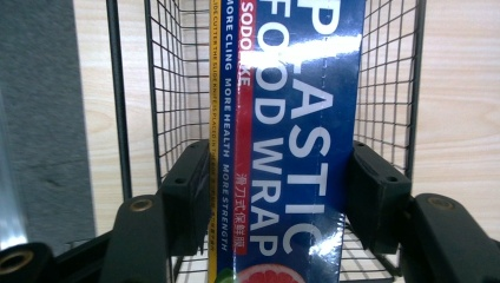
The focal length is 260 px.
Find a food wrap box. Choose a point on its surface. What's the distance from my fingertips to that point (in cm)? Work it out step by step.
Where the fingertips would meet: at (271, 158), depth ≈ 11.4 cm
Food wrap box: at (285, 43), depth ≈ 8.0 cm
Ahead = object depth - fingertip depth = 8.0 - 11.4 = -3.4 cm
Right of the fingertips ≈ 0.2 cm
Down from the fingertips ≈ -3.8 cm
Total distance = √(ahead² + right² + down²) = √((-3.4)² + 0.2² + (-3.8)²) = 5.1 cm
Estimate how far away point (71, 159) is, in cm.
84.6
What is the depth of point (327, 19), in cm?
8.1
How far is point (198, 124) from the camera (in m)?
0.218
